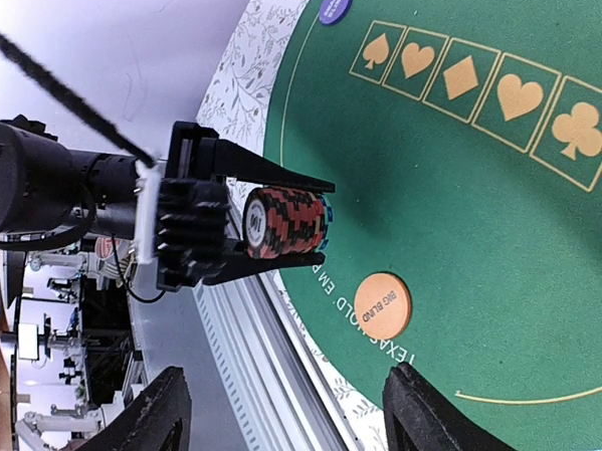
On which side, left or right, of the fingers is the dealer puck at (337, 3)? Return JSON. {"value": "right"}
I'd like the distance from the camera to the dealer puck at (337, 3). Report lengths in inches. Return JSON. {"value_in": 12.2}
